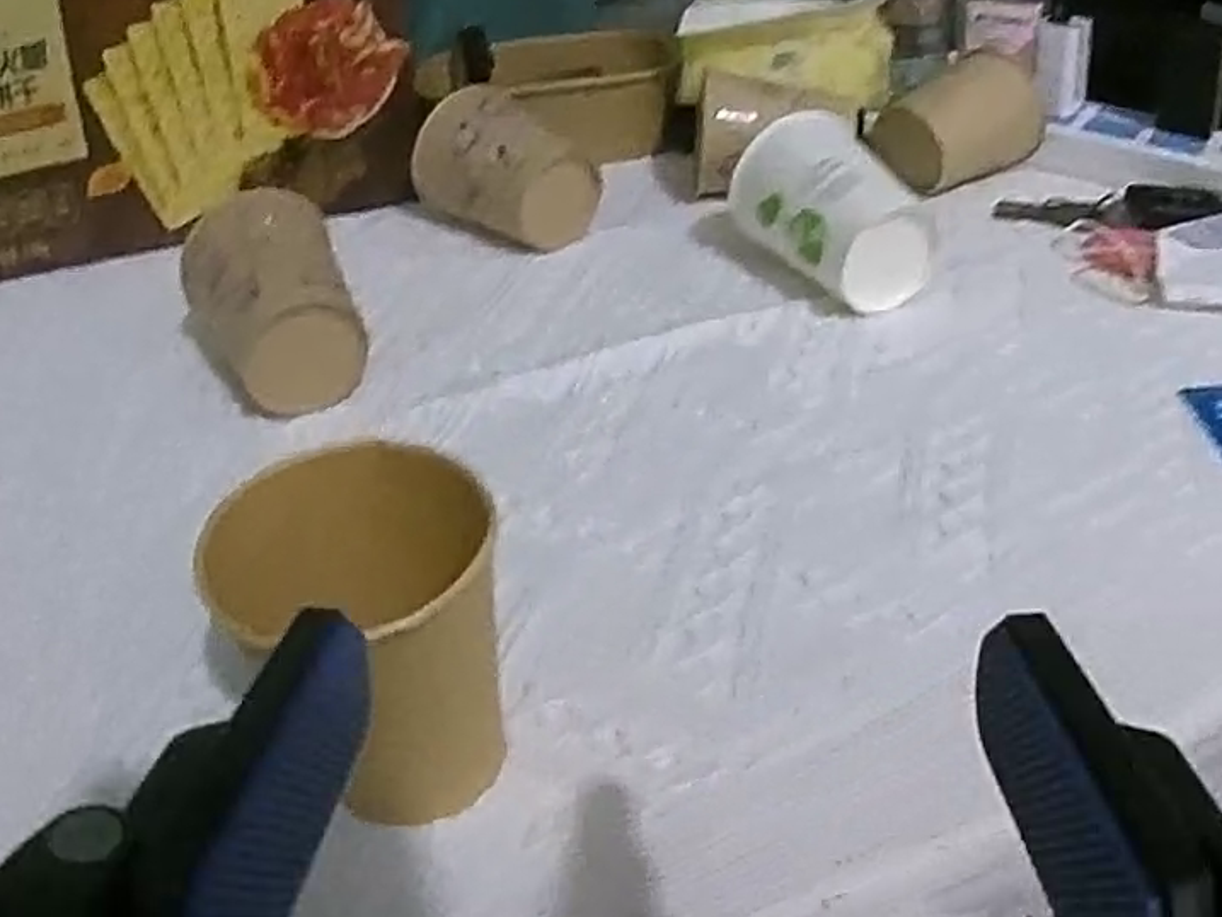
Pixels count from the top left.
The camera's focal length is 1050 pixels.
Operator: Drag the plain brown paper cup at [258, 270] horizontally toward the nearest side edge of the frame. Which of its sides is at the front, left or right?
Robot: Left.
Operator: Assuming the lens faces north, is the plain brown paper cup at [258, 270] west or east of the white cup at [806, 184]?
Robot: West.
